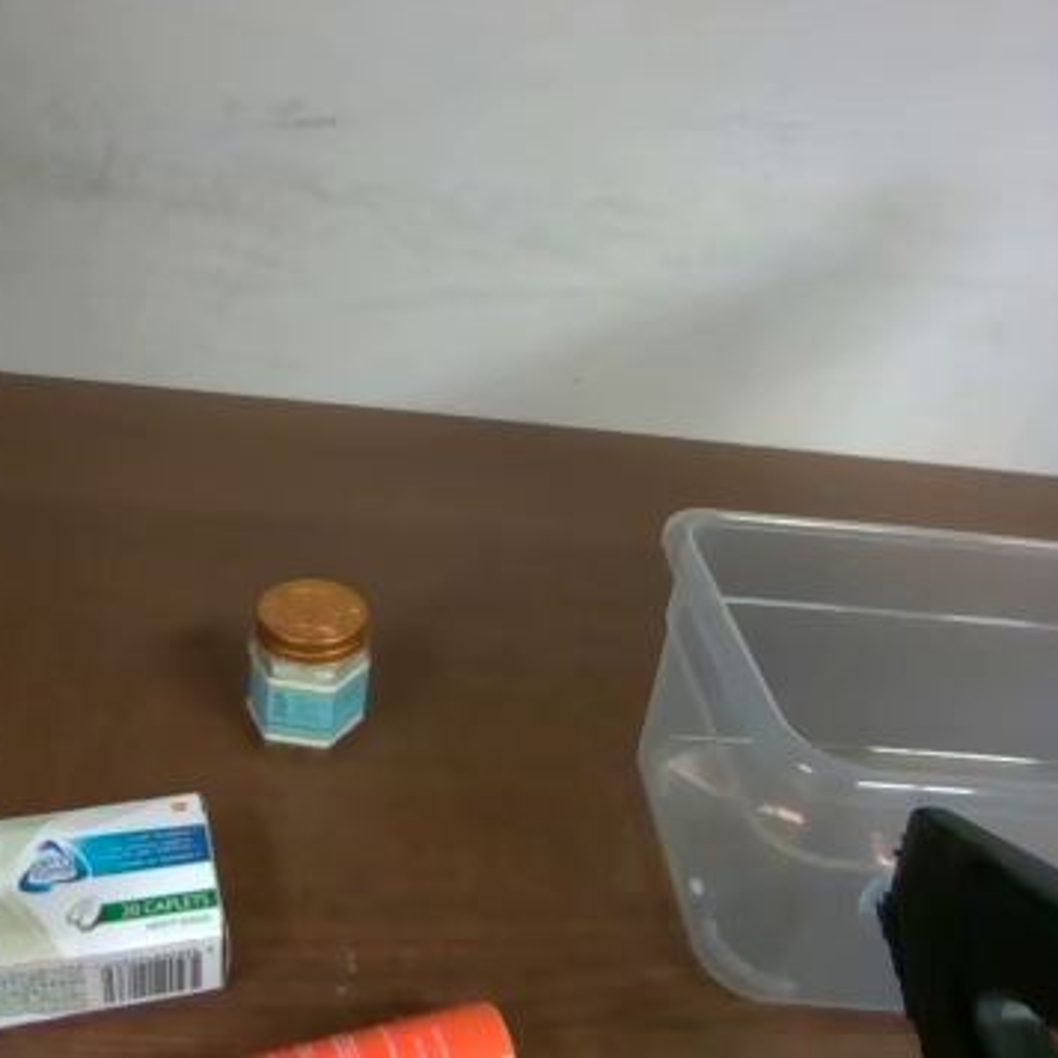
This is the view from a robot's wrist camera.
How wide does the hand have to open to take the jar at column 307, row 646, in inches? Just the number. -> 1.6
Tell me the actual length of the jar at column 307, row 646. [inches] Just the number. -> 2.3
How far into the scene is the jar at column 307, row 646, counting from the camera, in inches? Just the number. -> 13.0
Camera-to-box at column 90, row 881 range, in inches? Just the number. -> 10.3
